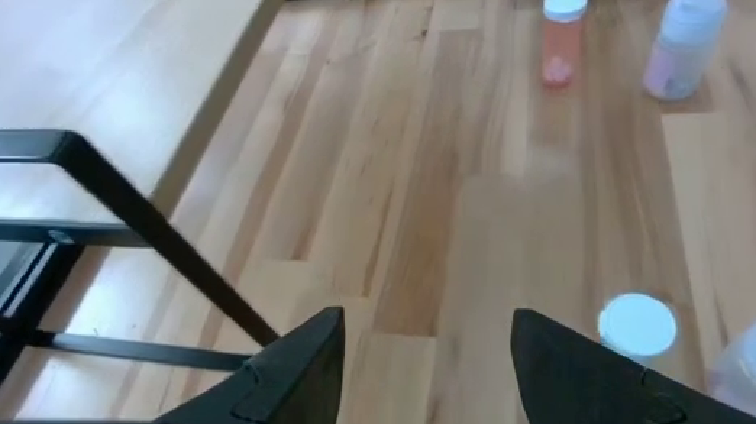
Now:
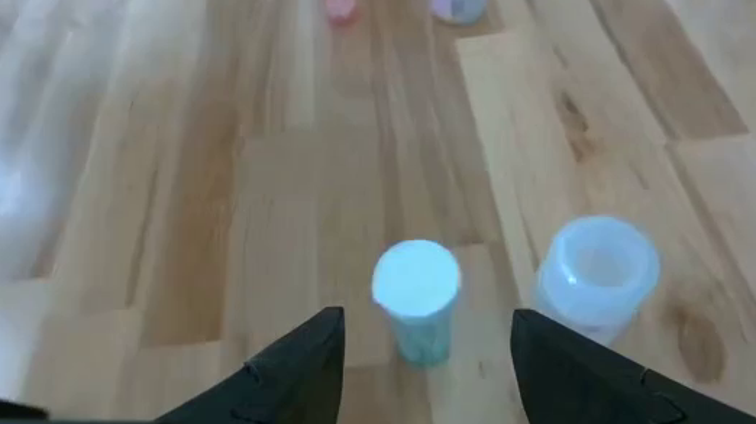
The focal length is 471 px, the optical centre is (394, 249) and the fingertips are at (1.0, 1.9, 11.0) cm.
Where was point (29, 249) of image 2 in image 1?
[290, 238]
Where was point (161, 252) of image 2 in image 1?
[392, 258]
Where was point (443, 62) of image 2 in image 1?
[648, 134]
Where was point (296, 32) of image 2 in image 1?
[513, 91]
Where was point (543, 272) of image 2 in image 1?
[746, 343]
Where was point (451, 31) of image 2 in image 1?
[658, 105]
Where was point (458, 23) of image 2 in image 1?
[666, 100]
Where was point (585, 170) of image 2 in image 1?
out of view
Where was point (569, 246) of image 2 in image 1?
out of view
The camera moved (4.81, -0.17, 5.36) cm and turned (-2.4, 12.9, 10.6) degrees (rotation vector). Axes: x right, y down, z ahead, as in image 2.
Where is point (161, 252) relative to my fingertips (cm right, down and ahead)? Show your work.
In image 1: (392, 258)
Lens distortion: small
Corrected for the turn = (392, 258) rotated by (2.4, -12.9, -10.6) degrees = (285, 248)
Parallax in x = 285 - 161 = 124 px
Pixels from centre = 285 - 394 = -109 px
Depth = (focal length * move right - pixels from centre * move ahead) / parallax = (471 * 4.81 - (-109) * 5.36) / 124 = (2265.51 - (-584.24)) / 124 = 2849.75 / 124 = 23.0 cm
Right of the camera = (x - centre x) * depth / focal length = (161 - 394) * 23.0 / 471 = -11.4 cm
Down from the camera = (y - centre y) * depth / focal length = (252 - 249) * 23.0 / 471 = 0.1 cm
Offset = (right, down, depth) - fingertips = (-11.4, 0.1, 23.0) - (1.0, 1.9, 11.0) = (-12.4, -1.8, 12.0) cm
Between the fingers? no
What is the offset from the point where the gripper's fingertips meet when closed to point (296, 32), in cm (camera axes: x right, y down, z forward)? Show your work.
In image 1: (513, 91)
Lens distortion: small
Corrected for the turn = (513, 91) rotated by (2.4, -12.9, -10.6) degrees = (374, 63)
Parallax in x = 374 - 296 = 78 px
Pixels from centre = 374 - 394 = -20 px
Depth = (focal length * move right - pixels from centre * move ahead) / parallax = (471 * 4.81 - (-20) * 5.36) / 78 = (2265.51 - (-107.2)) / 78 = 2372.71 / 78 = 30.4 cm
Right of the camera ≈ -6.4 cm
Down from the camera ≈ -14.2 cm
Offset = (right, down, depth) - fingertips = (-6.4, -14.2, 30.4) - (1.0, 1.9, 11.0) = (-7.4, -16.1, 19.4) cm
Between the fingers? no
